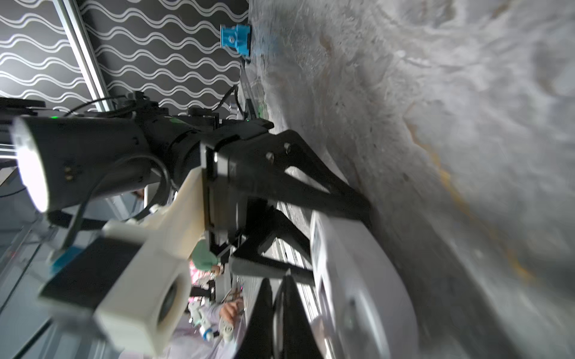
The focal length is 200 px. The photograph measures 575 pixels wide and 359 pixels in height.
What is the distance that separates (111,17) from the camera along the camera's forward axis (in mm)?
484

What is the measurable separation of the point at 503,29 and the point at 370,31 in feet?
0.214

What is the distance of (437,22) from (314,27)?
11.9 cm

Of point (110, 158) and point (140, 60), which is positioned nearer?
point (110, 158)

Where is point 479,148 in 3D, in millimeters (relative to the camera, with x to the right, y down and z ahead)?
(69, -9, 69)

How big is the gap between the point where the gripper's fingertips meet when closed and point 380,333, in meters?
0.043

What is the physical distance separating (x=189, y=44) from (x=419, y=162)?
2.117 feet

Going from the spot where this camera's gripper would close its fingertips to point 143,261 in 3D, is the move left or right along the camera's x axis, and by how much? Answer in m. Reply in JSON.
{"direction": "left", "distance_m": 0.060}

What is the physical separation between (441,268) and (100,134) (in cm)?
20.8

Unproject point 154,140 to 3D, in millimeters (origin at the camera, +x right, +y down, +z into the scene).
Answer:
(-105, -27, 169)

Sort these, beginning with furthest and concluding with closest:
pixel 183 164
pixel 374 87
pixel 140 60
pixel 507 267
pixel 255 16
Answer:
1. pixel 140 60
2. pixel 255 16
3. pixel 183 164
4. pixel 374 87
5. pixel 507 267

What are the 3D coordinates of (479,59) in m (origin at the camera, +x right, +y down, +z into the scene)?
(0.068, -0.037, 0.068)

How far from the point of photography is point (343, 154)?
0.143 m

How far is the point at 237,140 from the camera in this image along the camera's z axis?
0.128 m

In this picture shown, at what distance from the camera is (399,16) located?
0.316 feet

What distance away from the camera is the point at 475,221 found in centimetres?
7.1

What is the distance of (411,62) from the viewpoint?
0.092 meters

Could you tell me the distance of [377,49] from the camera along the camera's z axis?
0.110 meters

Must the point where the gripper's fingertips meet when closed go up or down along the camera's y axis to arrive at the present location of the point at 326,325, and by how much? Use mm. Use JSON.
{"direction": "down", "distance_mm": 18}

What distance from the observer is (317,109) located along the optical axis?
6.89 inches

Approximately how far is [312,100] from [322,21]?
0.056m

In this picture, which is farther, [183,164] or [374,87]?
[183,164]

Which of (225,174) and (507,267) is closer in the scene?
(507,267)

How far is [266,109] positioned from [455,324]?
324 mm

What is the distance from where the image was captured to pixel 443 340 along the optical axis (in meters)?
0.082

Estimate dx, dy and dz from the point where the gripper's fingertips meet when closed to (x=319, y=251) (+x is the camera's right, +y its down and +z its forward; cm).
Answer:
(2.3, -1.0, 2.1)

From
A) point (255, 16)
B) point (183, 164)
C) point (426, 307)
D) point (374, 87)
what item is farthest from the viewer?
point (255, 16)
